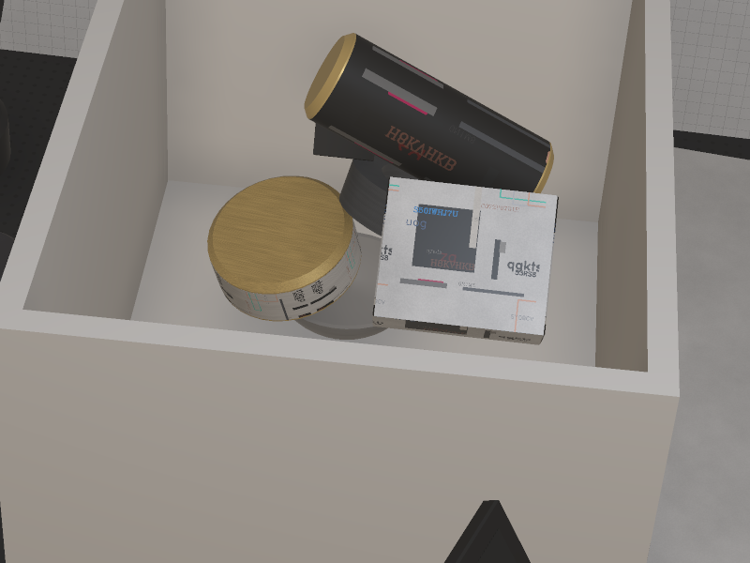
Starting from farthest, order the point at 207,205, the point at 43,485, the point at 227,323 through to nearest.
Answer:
1. the point at 207,205
2. the point at 227,323
3. the point at 43,485

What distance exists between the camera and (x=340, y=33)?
127.7cm

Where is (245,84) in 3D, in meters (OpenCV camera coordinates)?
(-0.079, -0.120, 1.308)

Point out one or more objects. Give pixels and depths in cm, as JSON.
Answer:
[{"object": "box", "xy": [465, 261], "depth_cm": 114.0}]

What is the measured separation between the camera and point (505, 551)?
907 millimetres

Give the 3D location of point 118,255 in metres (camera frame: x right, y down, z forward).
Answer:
(-0.142, -0.014, 1.191)

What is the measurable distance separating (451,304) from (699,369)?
0.197 metres

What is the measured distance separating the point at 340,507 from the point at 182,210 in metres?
0.402

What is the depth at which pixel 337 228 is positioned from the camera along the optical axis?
1.217 metres

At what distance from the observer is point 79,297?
3.536 feet

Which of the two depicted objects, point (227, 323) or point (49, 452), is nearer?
point (49, 452)

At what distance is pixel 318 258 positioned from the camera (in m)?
1.206

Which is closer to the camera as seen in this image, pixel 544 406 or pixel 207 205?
pixel 544 406

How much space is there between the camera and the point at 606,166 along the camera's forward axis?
1.323 m

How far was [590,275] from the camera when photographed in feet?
4.305

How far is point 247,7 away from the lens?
127.1 cm

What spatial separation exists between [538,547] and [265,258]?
11.72 inches

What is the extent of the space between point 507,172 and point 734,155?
29.8 centimetres
